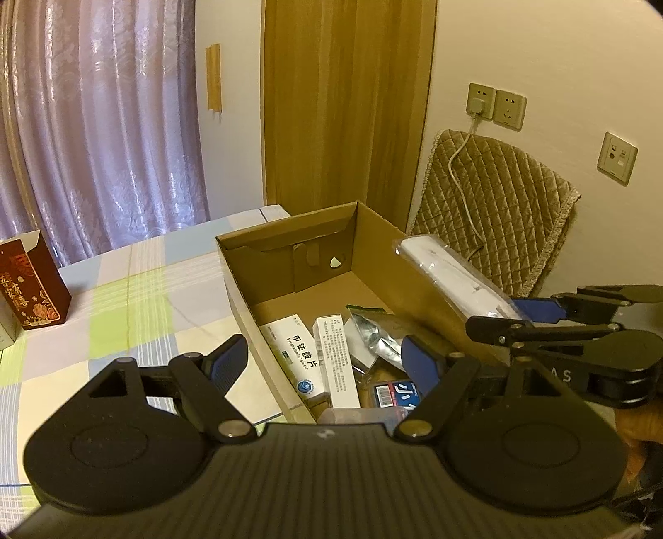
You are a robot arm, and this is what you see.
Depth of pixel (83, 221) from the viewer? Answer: Roughly 1101mm from the viewpoint.
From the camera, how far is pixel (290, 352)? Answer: I'd estimate 350mm.
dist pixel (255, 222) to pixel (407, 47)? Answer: approx 600mm
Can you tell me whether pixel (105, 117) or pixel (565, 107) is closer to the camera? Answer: Pixel (565, 107) is closer.
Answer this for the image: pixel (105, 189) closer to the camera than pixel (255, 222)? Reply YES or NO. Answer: NO.
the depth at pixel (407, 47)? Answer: 643mm or so.
